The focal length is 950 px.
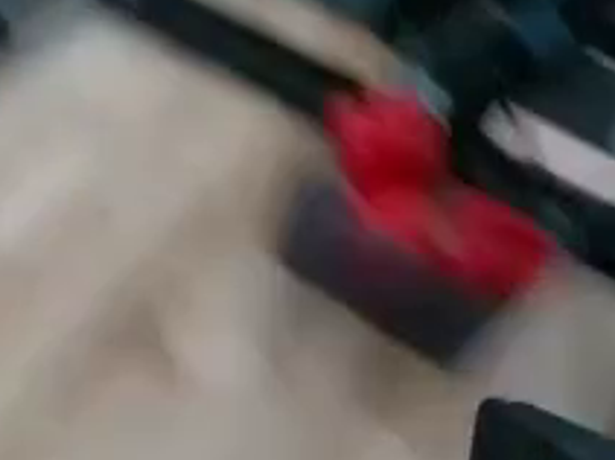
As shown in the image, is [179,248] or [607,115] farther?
[607,115]

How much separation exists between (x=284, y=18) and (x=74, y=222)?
364mm

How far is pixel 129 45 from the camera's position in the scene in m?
0.852

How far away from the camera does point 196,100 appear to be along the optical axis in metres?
0.830

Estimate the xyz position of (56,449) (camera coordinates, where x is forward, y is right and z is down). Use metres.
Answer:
(0.545, -0.150, 0.132)

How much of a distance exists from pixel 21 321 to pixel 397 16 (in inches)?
24.53

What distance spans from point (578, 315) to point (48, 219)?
1.433 feet

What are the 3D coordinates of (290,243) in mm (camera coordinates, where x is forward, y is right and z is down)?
(724, -16, 10)

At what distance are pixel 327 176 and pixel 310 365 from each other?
0.515ft

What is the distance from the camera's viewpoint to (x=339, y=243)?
0.701m

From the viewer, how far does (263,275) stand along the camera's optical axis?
716 millimetres

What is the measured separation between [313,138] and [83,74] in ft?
0.687

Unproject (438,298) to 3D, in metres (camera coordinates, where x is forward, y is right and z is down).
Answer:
(0.687, 0.086, 0.048)

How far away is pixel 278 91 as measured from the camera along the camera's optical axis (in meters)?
0.882

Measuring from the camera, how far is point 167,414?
23.40 inches

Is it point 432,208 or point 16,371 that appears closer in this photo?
point 16,371

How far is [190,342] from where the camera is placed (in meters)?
0.644

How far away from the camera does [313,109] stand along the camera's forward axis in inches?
34.48

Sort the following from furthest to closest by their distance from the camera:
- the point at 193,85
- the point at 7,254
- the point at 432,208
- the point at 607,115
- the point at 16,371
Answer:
1. the point at 607,115
2. the point at 193,85
3. the point at 432,208
4. the point at 7,254
5. the point at 16,371

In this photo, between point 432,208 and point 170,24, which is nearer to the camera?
point 432,208

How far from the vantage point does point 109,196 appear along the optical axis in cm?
71.0

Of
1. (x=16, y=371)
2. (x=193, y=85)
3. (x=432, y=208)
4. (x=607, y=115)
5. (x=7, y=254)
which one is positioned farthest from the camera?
(x=607, y=115)

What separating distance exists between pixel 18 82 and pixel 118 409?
1.040 ft
